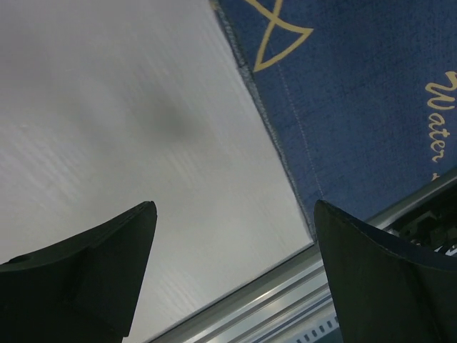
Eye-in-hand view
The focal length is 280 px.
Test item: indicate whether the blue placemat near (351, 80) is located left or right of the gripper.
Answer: right
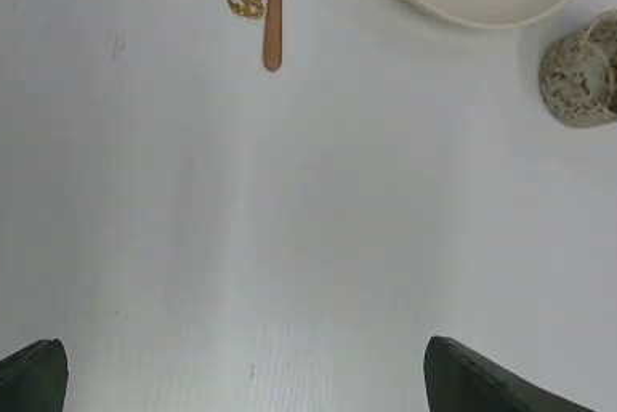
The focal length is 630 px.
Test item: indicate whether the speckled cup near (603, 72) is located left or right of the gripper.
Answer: right
